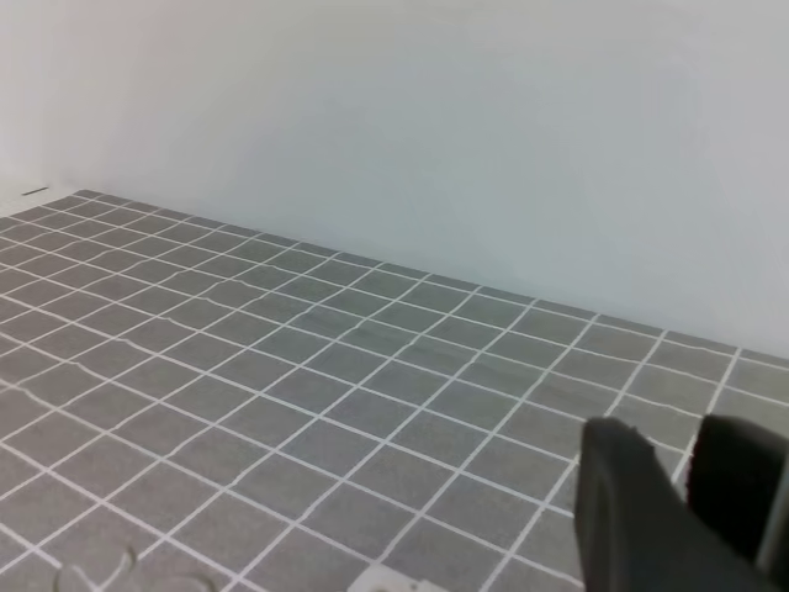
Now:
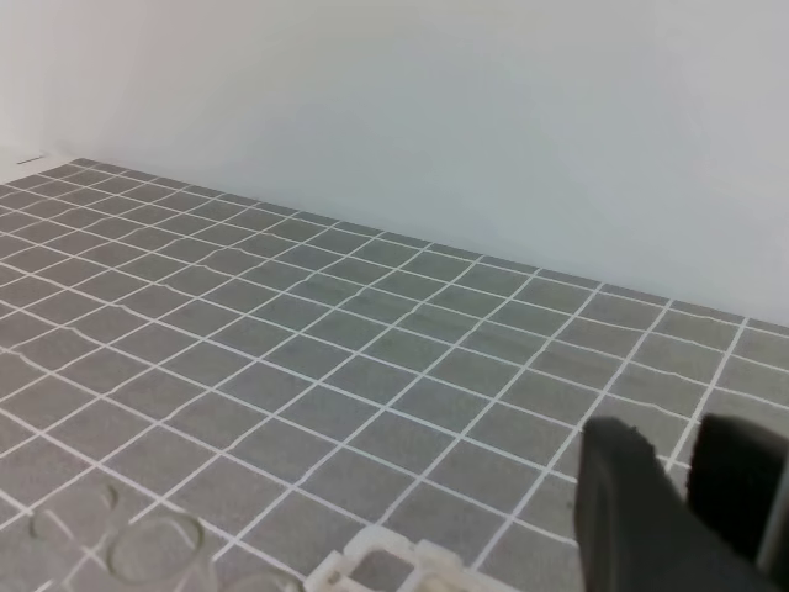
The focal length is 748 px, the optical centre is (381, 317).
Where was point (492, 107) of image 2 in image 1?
[488, 143]
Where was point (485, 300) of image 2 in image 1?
[482, 331]
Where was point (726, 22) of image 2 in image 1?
[714, 63]
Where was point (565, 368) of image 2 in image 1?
[561, 400]
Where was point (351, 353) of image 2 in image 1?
[352, 386]
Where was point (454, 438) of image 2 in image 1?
[453, 472]
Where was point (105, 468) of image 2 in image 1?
[110, 505]
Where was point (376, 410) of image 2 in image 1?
[376, 444]
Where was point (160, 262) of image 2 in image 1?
[163, 294]
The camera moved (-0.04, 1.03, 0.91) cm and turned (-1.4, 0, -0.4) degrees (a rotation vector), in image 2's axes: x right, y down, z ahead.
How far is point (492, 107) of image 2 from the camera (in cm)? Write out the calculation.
In image 1: (488, 143)
Lens distortion: small
Without the rotation = (488, 143) rotated by (1.4, 0, 0.4) degrees = (490, 124)
Disparity in y = 124 - 107 = 17 px
Pixels from centre = 124 - 317 = -193 px
Depth = (focal length * move down - pixels from centre * move ahead) / disparity = (748 * 1.03 - (-193) * 0.91) / 17 = (770.44 - (-175.63)) / 17 = 946.07 / 17 = 55.7 cm
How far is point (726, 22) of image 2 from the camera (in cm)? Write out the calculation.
In image 1: (714, 63)
Lens distortion: small
Without the rotation = (714, 63) rotated by (1.4, 0, 0.4) degrees = (719, 45)
Disparity in y = 45 - 22 = 23 px
Pixels from centre = 45 - 317 = -272 px
Depth = (focal length * move down - pixels from centre * move ahead) / disparity = (748 * 1.03 - (-272) * 0.91) / 23 = (770.44 - (-247.52)) / 23 = 1017.96 / 23 = 44.3 cm
